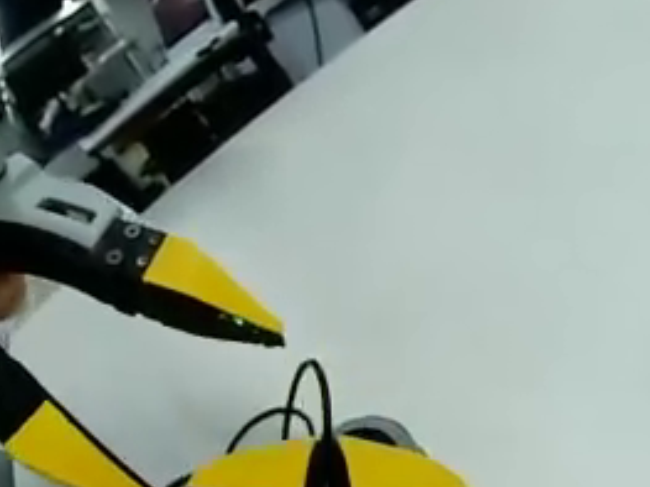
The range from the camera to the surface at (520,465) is 14.0 cm.
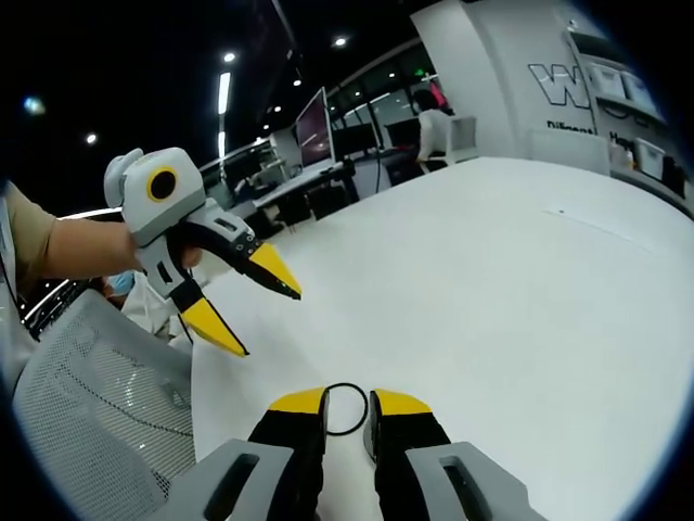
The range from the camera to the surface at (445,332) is 17.4 cm.
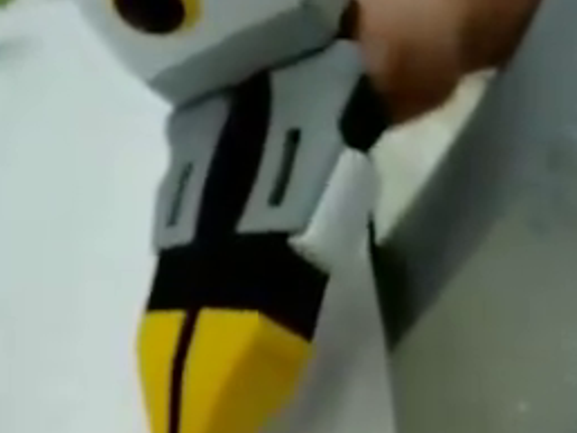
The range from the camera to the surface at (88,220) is 25.8 cm.
